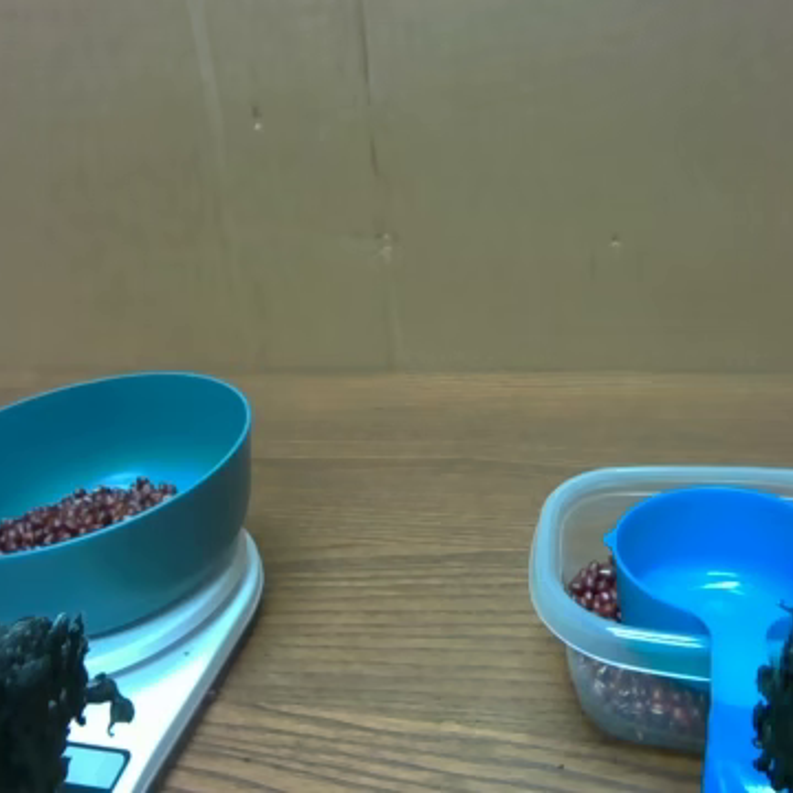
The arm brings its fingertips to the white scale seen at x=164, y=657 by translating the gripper 12.3 cm left, 17.0 cm down and 16.9 cm forward.
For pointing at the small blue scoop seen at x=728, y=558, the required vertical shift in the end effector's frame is down.
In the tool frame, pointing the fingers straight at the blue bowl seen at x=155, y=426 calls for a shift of 16.4 cm left and 11.8 cm down.
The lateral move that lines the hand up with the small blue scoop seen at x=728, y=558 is 13.1 cm right.
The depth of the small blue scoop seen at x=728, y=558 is 32.2 cm.
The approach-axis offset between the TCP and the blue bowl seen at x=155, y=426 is 29.6 cm.
